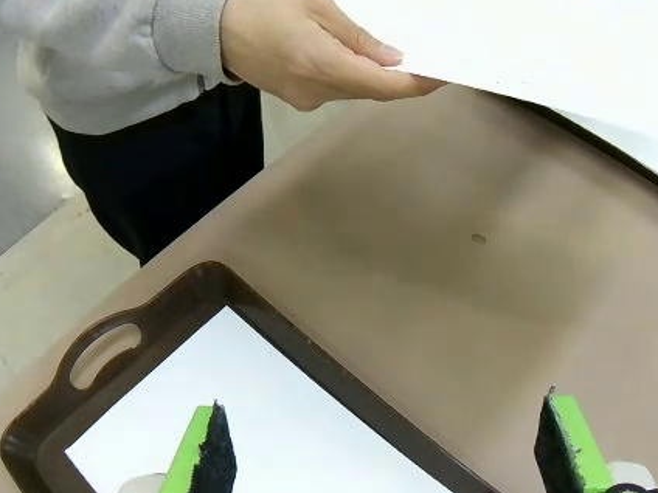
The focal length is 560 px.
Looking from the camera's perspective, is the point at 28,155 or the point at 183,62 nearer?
the point at 183,62

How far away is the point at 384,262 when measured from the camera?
1.861ft

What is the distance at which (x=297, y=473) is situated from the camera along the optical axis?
1.460ft

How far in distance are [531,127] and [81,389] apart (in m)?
0.60

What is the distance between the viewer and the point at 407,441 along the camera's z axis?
448 mm

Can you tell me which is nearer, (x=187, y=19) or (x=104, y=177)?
(x=187, y=19)

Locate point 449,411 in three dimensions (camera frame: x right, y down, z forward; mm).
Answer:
(106, 148, 478)

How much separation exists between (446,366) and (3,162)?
198.7cm

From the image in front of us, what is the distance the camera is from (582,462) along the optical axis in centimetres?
10.4

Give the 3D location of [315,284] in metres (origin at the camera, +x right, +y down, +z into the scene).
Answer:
(-0.013, 0.038, 0.555)

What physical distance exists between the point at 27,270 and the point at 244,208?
133.7cm

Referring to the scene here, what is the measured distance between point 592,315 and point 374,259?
0.23 m

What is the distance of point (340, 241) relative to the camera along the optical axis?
585 millimetres

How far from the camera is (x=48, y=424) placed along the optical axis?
46.4 centimetres

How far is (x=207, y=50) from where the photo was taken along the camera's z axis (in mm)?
360

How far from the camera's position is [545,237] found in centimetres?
58.1

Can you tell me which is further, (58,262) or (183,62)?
(58,262)
